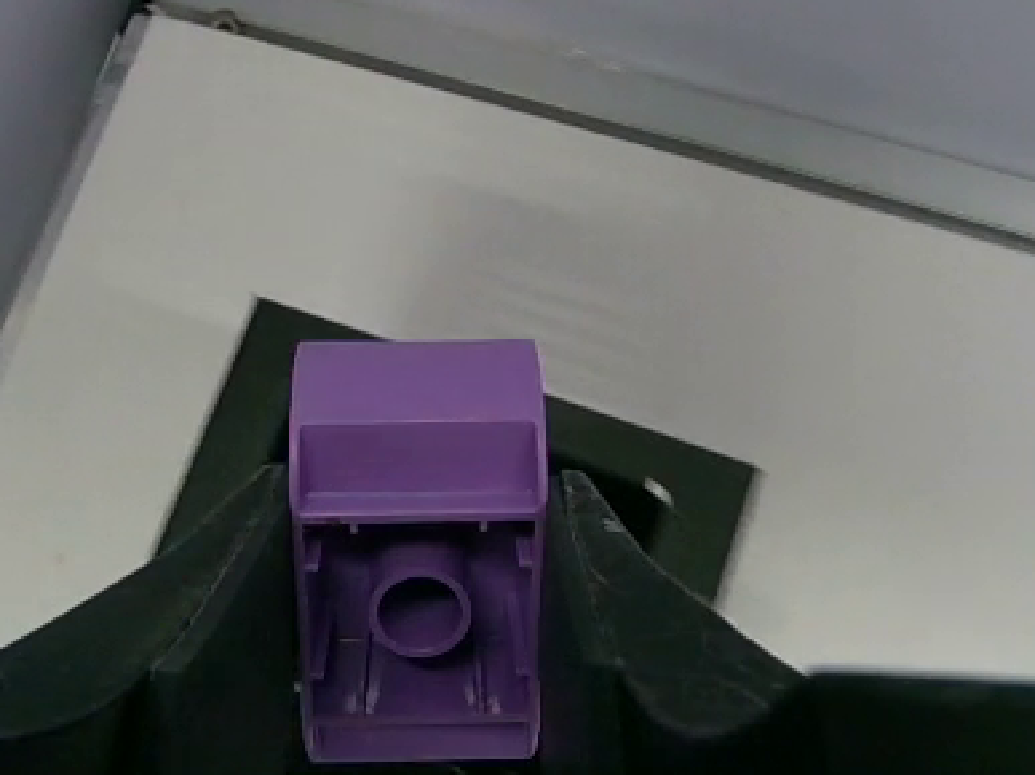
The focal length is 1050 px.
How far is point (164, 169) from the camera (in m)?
0.365
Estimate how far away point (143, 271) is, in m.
0.357
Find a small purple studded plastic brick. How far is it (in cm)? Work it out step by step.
Pixel: (415, 439)
Opposite edges: (418, 343), (418, 760)
Size in pixels = 760 - 343 = 417 px
True size ~ 5.5 cm
Depth = focal length * true size / size in pixels = 1050 * 5.5 / 417 = 13.8 cm
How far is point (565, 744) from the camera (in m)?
0.093
